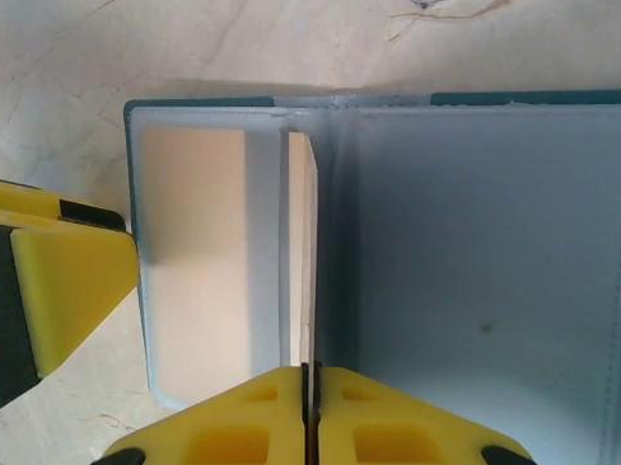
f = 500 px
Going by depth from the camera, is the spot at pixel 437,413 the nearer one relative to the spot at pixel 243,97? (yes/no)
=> yes
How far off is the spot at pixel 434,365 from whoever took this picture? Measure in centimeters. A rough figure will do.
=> 11cm
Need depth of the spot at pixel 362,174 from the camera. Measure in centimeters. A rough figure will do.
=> 11cm
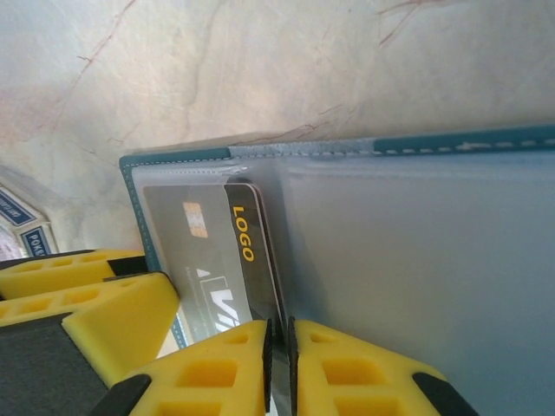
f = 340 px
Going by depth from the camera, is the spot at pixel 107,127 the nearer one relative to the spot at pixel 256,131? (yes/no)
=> no
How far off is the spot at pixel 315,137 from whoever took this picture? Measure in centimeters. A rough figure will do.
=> 8cm
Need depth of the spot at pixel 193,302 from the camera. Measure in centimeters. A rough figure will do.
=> 12cm
